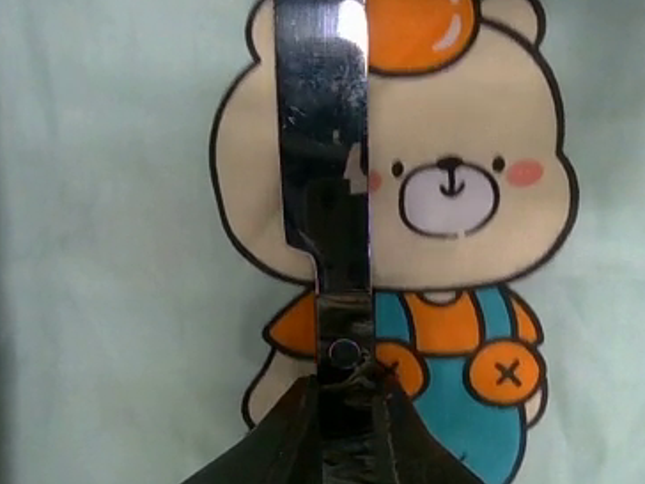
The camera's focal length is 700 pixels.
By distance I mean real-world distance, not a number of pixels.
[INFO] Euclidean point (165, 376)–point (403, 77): 3 inches
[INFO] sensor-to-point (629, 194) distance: 5 inches
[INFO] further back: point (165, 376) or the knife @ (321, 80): point (165, 376)
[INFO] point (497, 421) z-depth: 6 inches
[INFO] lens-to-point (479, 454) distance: 6 inches
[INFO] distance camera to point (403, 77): 5 inches
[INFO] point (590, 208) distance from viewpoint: 5 inches
